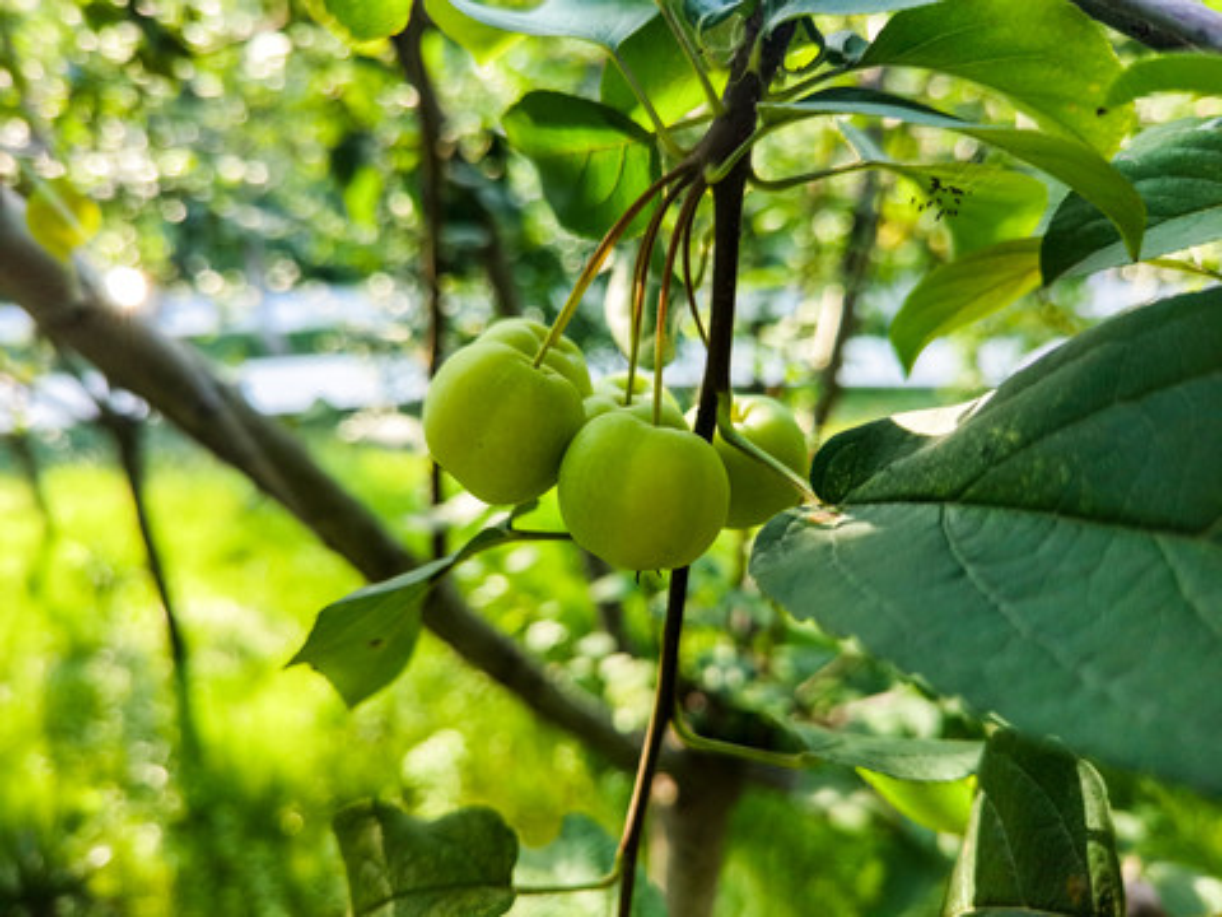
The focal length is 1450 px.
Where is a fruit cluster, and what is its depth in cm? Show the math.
Pixel: (602, 452)
Edges: (428, 390), (795, 503)
Size in pixels = sqrt((795 - 428)**2 + (503 - 390)**2) = 384 px
True size ~ 6.0 cm
Depth = focal length * true size / size in pixels = 1450 * 6.0 / 384 = 22.7 cm
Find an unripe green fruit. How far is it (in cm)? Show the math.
Pixel: (642, 492)
Edges: (566, 459), (721, 526)
Size in pixels = sqrt((721 - 566)**2 + (526 - 459)**2) = 169 px
True size ~ 2.5 cm
Depth = focal length * true size / size in pixels = 1450 * 2.5 / 169 = 21.4 cm
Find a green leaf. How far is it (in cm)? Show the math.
Pixel: (1004, 138)
Edges: (759, 108), (1141, 205)
Size in pixels = sqrt((1141 - 759)**2 + (205 - 108)**2) = 394 px
True size ~ 5.2 cm
Depth = focal length * true size / size in pixels = 1450 * 5.2 / 394 = 19.1 cm
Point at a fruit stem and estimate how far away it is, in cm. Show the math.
Pixel: (665, 286)
Edges: (655, 424), (698, 179)
Size in pixels = sqrt((698 - 655)**2 + (424 - 179)**2) = 249 px
True size ~ 3.7 cm
Depth = focal length * true size / size in pixels = 1450 * 3.7 / 249 = 21.5 cm
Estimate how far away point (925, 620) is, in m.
0.17
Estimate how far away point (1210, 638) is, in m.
0.16
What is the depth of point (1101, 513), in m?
0.17
